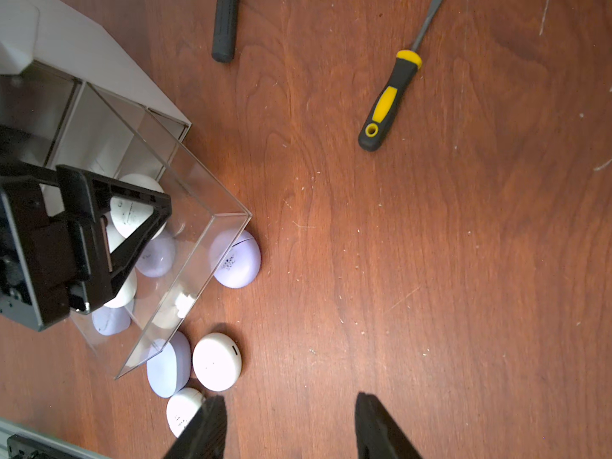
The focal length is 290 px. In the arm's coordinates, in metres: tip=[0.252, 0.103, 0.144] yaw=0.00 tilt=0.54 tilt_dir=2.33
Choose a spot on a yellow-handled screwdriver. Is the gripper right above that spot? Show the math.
Yellow-handled screwdriver: at (407, 66)
Going straight down, the gripper lands at: (363, 307)
Gap right in the image ≈ 0.026 m
Gap up in the image ≈ 0.154 m
Image right, in the arm's axes = (cos(yaw), sin(yaw)) = (cos(0.00), sin(0.00)) = (1.000, 0.000)
Image up, in the arm's axes = (-sin(yaw), cos(yaw)) = (0.000, 1.000)
Move = gap right * image right + gap up * image up = 0.026 * (1.000, 0.000) + 0.154 * (0.000, 1.000) = (0.026, 0.154) m
Goal = tip + move = (0.252, 0.103) + (0.026, 0.154) = (0.278, 0.257) m
Length of the move = sqrt(0.026^2 + 0.154^2) = 0.156 m
Lined up (within 0.02 m)? 0.156 >= 0.02, so no
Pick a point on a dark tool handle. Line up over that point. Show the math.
Dark tool handle: at (225, 30)
Going straight down, the gripper lands at: (363, 307)
Gap right in the image ≈ -0.117 m
Gap up in the image ≈ 0.209 m
Image right, in the arm's axes = (cos(yaw), sin(yaw)) = (cos(0.00), sin(0.00)) = (1.000, 0.000)
Image up, in the arm's axes = (-sin(yaw), cos(yaw)) = (0.000, 1.000)
Move = gap right * image right + gap up * image up = -0.117 * (1.000, 0.000) + 0.209 * (0.000, 1.000) = (-0.117, 0.209) m
Goal = tip + move = (0.252, 0.103) + (-0.117, 0.209) = (0.135, 0.312) m
Length of the move = sqrt((-0.117)^2 + 0.209^2) = 0.240 m
Lined up to begin with (within 0.02 m)? 0.240 >= 0.02, so no
